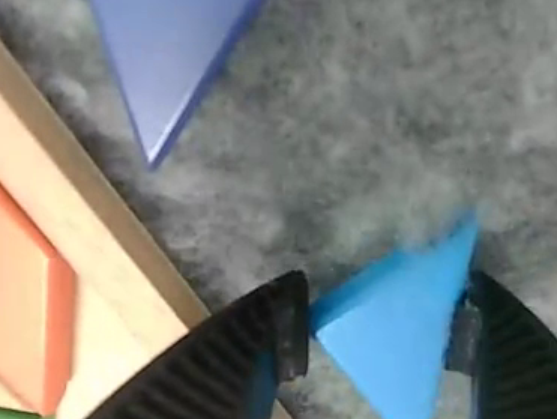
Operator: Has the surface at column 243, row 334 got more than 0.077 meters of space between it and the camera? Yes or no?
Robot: yes
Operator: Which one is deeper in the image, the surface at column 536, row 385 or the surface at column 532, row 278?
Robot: Of the two, the surface at column 532, row 278 and the surface at column 536, row 385, the farther is the surface at column 532, row 278.
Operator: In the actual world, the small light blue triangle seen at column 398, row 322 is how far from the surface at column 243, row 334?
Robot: The small light blue triangle seen at column 398, row 322 and the surface at column 243, row 334 sit about 0.026 meters from each other.
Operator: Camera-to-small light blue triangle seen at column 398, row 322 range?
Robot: Seen from the camera, the small light blue triangle seen at column 398, row 322 lies at a depth of 0.113 meters.
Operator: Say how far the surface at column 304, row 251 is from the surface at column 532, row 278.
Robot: The distance of the surface at column 304, row 251 from the surface at column 532, row 278 is about 0.040 meters.
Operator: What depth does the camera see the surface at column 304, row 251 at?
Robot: From the lens, the surface at column 304, row 251 is about 0.120 meters away.
